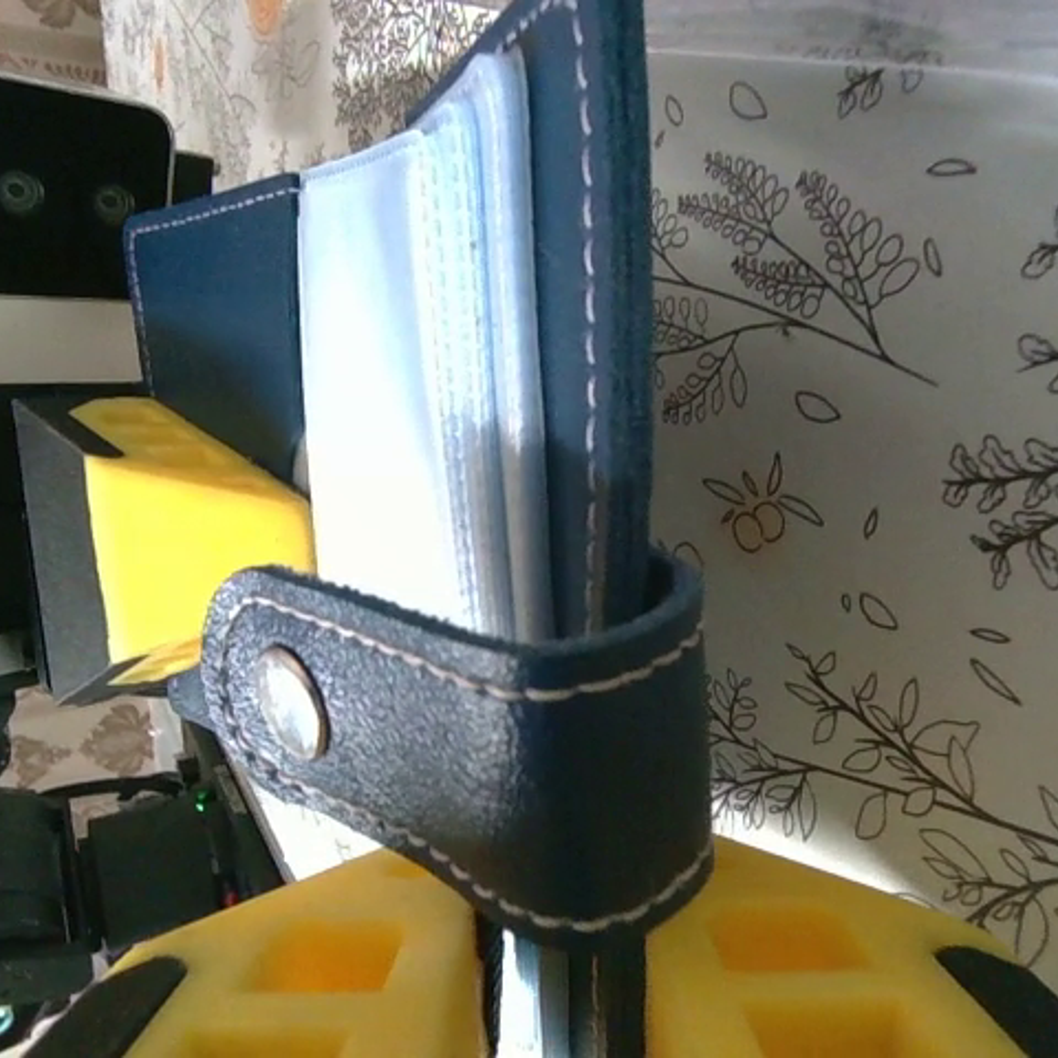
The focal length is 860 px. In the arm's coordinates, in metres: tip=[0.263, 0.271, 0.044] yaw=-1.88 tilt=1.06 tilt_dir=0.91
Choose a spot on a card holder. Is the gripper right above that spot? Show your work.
Card holder: at (598, 265)
Spot straight below the gripper: (772, 784)
Error right in the image ≈ 0.020 m, after correcting for the viewing angle (in raw pixels, the point is left of the landing spot)
Error up in the image ≈ 0.059 m
Image right, in the arm's axes = (cos(yaw), sin(yaw)) = (cos(-1.88), sin(-1.88)) = (-0.304, -0.953)
Image up, in the arm's axes = (-sin(yaw), cos(yaw)) = (0.953, -0.304)
Move = error right × image right + error up × image up = 0.020 × (-0.304, -0.953) + 0.059 × (0.953, -0.304) = (0.050, -0.037) m
New position = tip + move = (0.263, 0.271) + (0.050, -0.037) = (0.313, 0.234) m
Distance to move = √(0.050² + (-0.037)²) = 0.062 m
Lined up (within 0.02 m)? 0.062 ≥ 0.02, so no
